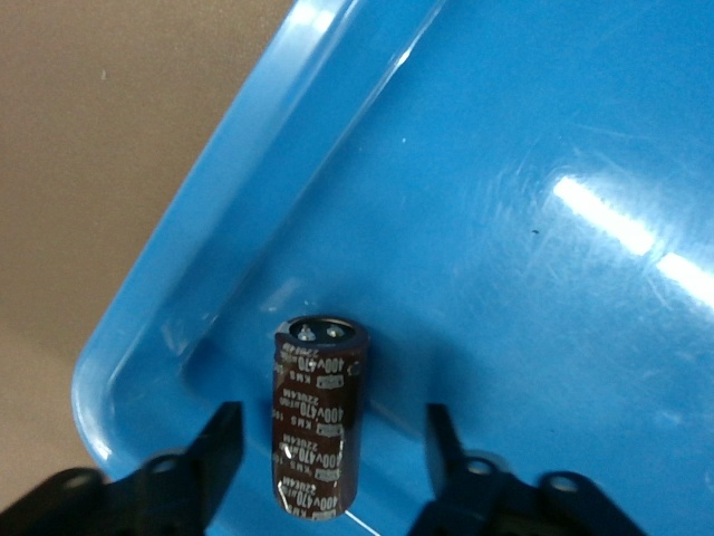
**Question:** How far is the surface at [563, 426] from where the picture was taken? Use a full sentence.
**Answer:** The distance from the camera to the surface at [563, 426] is 0.148 meters.

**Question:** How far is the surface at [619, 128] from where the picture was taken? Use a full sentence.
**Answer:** The distance from the camera to the surface at [619, 128] is 0.124 meters.

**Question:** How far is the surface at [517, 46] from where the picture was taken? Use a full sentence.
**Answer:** The distance from the camera to the surface at [517, 46] is 0.122 meters.

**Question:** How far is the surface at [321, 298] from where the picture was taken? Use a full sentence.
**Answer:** The distance from the camera to the surface at [321, 298] is 0.149 meters.

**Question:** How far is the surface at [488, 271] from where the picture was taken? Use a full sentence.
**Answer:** The distance from the camera to the surface at [488, 271] is 0.139 meters.

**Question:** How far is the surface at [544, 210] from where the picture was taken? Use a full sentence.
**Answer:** The distance from the camera to the surface at [544, 210] is 0.132 meters.

